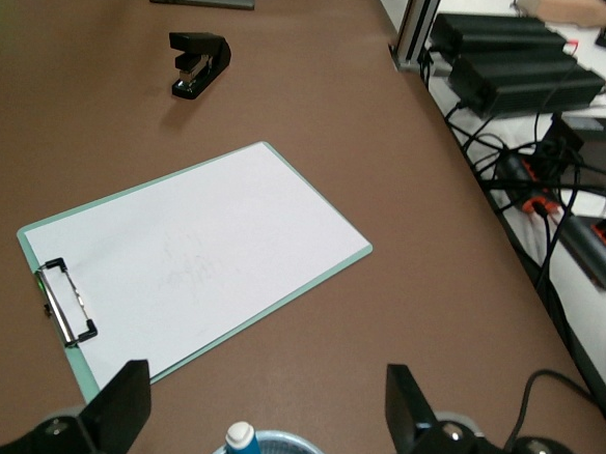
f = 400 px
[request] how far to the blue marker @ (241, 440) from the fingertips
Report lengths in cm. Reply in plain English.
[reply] From the fingertips, the distance to the blue marker @ (241, 440) comes to 6.7 centimeters.
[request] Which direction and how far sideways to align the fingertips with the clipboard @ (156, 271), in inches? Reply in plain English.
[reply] With respect to the gripper tips, the lateral displacement of the clipboard @ (156, 271) is 5.0 inches left.
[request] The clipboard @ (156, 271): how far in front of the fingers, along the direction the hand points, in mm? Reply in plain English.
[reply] The approach-axis offset between the TCP and the clipboard @ (156, 271) is 233 millimeters.
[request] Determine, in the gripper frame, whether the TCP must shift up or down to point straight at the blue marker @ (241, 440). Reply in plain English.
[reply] In the gripper's frame, pointing straight at the blue marker @ (241, 440) requires the gripper to move down.
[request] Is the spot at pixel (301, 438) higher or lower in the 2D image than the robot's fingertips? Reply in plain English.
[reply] The spot at pixel (301, 438) is lower in the 2D image.
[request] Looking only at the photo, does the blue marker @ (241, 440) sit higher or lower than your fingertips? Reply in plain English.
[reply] The blue marker @ (241, 440) is lower in the photo.
